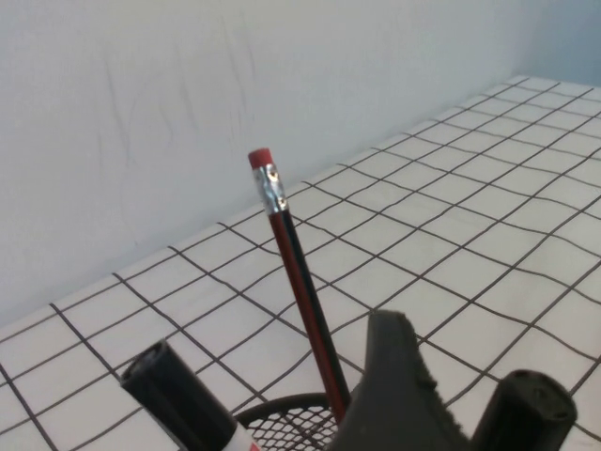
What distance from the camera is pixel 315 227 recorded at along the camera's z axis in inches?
17.53

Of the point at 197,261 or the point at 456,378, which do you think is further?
the point at 197,261

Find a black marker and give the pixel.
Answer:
(176, 396)

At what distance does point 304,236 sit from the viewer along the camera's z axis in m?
0.435

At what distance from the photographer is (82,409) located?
1.003ft

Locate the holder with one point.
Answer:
(282, 421)

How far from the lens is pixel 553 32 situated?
28.04 inches

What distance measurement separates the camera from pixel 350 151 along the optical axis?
1.804ft

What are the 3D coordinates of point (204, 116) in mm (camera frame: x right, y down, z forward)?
(-68, -87, 428)

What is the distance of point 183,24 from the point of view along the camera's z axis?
0.390 m

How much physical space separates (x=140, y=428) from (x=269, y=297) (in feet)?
0.387

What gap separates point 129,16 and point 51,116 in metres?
0.080

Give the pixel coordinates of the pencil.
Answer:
(298, 278)

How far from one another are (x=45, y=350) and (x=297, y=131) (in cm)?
26.5

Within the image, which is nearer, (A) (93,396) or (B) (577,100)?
(A) (93,396)

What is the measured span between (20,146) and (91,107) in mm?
50

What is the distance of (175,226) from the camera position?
0.445m

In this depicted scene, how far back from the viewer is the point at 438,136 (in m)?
0.572

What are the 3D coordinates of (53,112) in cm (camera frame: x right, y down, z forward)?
(-14.9, -7.5, 35.6)

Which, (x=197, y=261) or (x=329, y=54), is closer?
(x=197, y=261)
